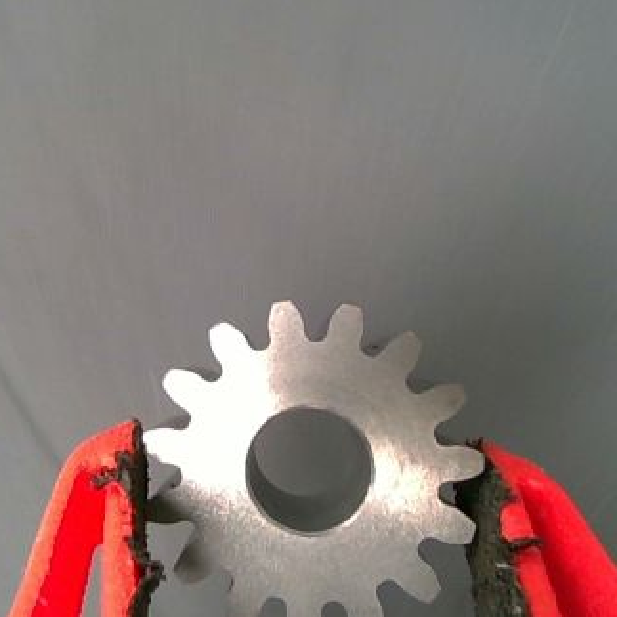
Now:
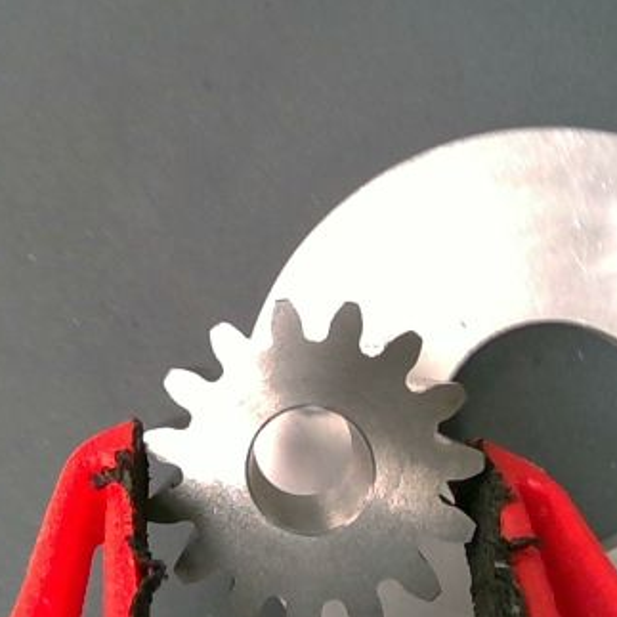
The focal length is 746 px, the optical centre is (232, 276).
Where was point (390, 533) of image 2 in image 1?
moved
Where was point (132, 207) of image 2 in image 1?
out of view
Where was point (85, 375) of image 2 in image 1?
[603, 186]
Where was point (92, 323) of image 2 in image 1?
[609, 133]
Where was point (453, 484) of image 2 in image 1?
on the gripper
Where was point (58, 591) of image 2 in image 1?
on the gripper
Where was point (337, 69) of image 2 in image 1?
out of view
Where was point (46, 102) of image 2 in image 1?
out of view
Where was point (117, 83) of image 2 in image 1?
out of view
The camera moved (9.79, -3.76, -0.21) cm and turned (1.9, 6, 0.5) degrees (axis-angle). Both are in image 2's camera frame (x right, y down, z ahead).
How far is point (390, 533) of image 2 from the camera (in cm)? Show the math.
In image 1: it moved, so can't triangulate
Estimated depth ≈ 8.6 cm
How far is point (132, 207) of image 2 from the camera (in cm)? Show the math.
In image 1: out of view, so can't triangulate
Estimated depth ≈ 17.5 cm
